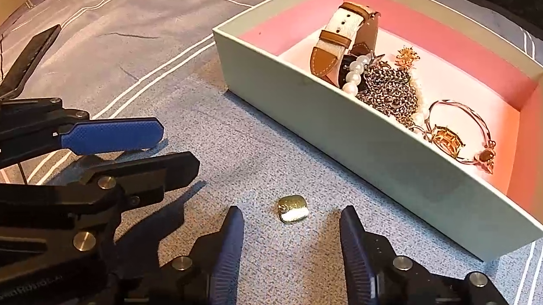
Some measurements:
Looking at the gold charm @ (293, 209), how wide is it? 0.015 m.
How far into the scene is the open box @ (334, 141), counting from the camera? 0.132 m.
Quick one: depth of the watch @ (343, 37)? 0.133 m.
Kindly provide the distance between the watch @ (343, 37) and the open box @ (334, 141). 0.056 m.
